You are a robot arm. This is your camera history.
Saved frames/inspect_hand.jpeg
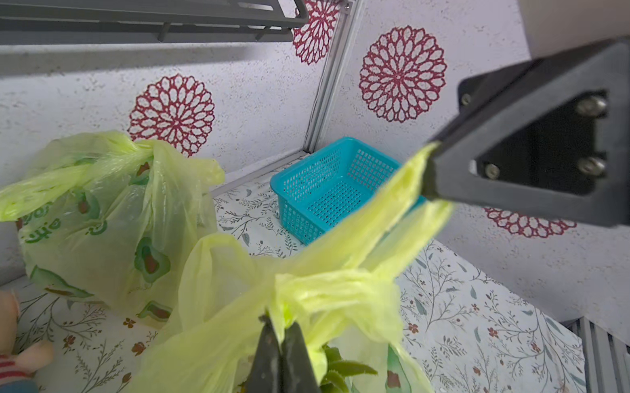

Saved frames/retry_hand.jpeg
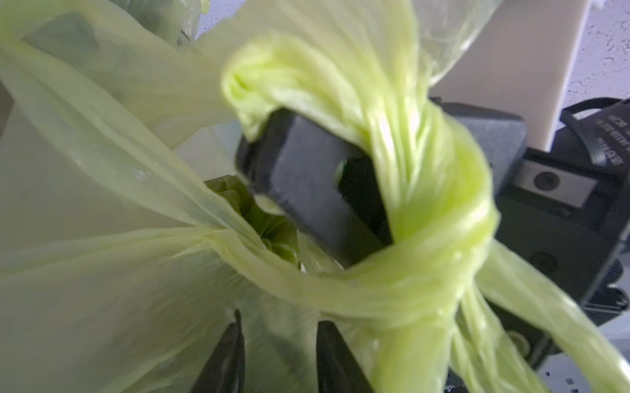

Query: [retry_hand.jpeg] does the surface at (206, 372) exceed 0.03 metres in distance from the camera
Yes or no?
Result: Yes.
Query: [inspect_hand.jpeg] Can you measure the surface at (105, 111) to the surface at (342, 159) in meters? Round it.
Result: I'd say 0.54 metres.
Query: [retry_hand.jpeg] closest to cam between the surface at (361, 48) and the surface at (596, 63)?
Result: The surface at (361, 48) sits closer.
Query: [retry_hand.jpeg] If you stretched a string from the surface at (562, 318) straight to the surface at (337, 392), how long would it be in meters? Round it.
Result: Estimated: 0.06 metres.
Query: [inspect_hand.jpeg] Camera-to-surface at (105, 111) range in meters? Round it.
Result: 0.34 metres or so.
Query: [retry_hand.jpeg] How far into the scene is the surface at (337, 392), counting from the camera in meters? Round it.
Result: 0.07 metres.
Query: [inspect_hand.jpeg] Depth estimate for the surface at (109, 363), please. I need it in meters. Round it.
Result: The depth is 0.32 metres.
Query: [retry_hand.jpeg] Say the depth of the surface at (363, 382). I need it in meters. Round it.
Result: Approximately 0.07 metres.
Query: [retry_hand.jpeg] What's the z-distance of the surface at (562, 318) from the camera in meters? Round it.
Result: It's about 0.07 metres away.
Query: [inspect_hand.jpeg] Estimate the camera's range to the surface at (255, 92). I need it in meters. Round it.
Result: Roughly 0.57 metres.
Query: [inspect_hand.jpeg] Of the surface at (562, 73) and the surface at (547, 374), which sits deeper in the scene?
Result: Looks like the surface at (547, 374).
